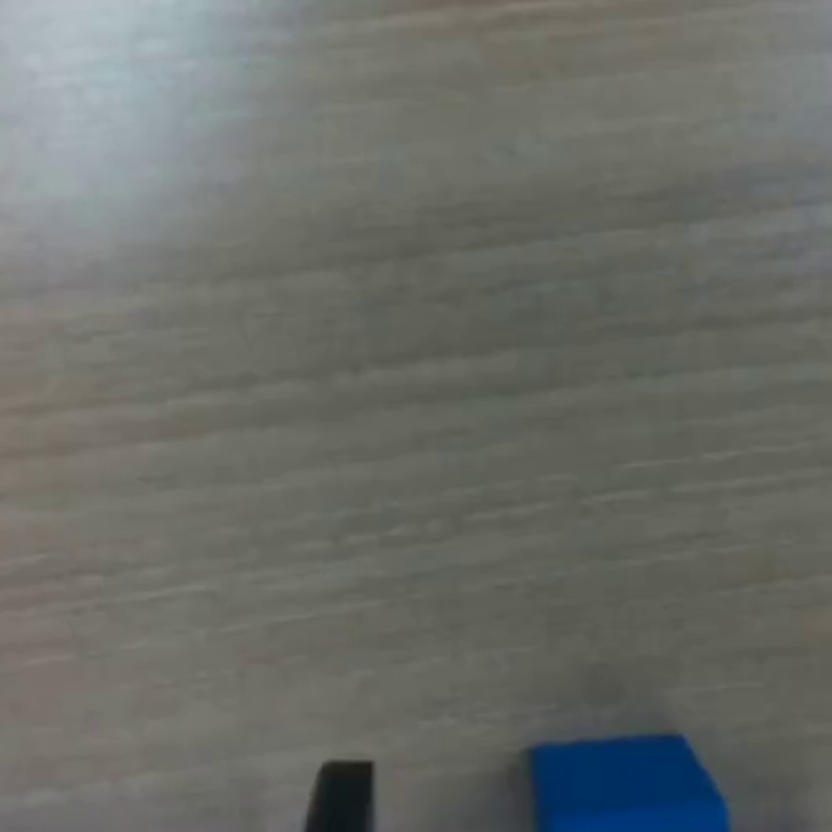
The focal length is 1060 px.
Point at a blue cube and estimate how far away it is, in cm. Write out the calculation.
Position in the image: (637, 784)
Edge pixels: (534, 783), (713, 783)
Span in the image = 713 - 534 = 179 px
True span ≈ 2.7 cm
Distance from the camera = focal length * true span / span in the image = 1060 * 2.7 / 179 = 16.0 cm
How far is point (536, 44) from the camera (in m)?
0.167
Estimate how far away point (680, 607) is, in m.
0.176
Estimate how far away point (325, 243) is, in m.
0.169
